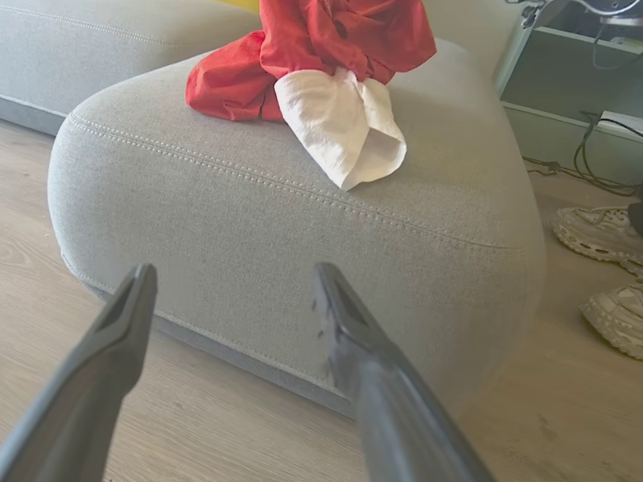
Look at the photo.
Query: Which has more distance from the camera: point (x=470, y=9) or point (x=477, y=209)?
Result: Point (x=470, y=9).
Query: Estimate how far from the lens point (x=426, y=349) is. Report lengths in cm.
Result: 40.5 cm.
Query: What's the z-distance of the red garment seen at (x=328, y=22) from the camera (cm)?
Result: 38.3 cm.
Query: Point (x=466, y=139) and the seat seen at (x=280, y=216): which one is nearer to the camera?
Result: The seat seen at (x=280, y=216).
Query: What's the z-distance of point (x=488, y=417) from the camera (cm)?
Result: 64.5 cm.
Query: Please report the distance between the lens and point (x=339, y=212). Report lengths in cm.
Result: 37.2 cm.
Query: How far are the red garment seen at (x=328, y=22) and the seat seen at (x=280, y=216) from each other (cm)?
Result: 19.5 cm.
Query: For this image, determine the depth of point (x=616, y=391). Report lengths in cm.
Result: 75.6 cm.
